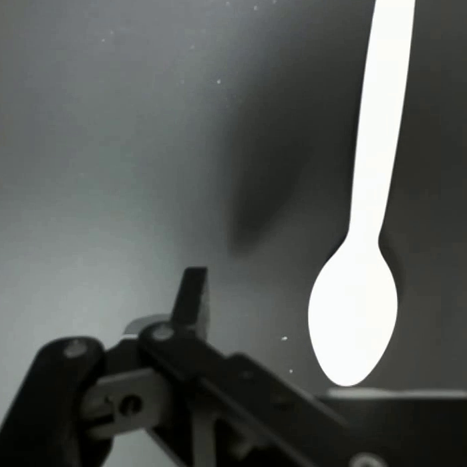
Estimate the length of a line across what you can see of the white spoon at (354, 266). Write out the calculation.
True size ≈ 12.1 cm
Opposite edges: (348, 386), (367, 49)
Size in pixels = √((367 − 348)² + (386 − 49)²) = 338 px
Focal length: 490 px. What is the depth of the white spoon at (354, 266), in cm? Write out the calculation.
Distance = focal length × true size / size in pixels = 490 × 12.1 / 338 = 17.5 cm
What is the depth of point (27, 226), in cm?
18.4
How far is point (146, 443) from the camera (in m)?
0.215
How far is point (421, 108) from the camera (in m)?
0.163
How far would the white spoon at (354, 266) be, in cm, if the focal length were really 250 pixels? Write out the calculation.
Distance = focal length × true size / size in pixels = 250 × 12.1 / 338 = 8.9 cm
